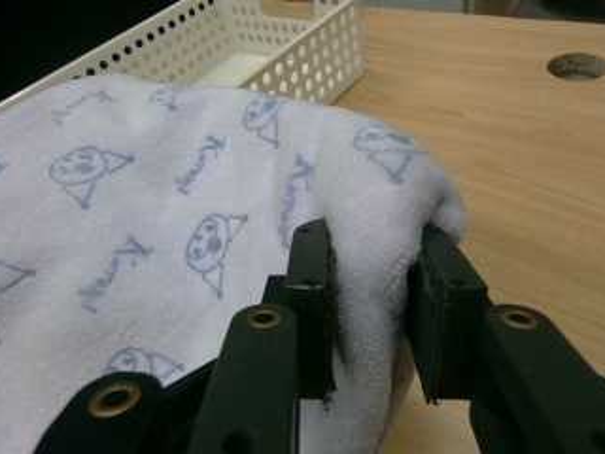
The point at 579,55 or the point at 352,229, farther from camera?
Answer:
point at 579,55
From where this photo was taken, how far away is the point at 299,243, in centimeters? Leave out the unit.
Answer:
8.9
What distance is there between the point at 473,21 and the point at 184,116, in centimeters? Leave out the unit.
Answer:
41.6
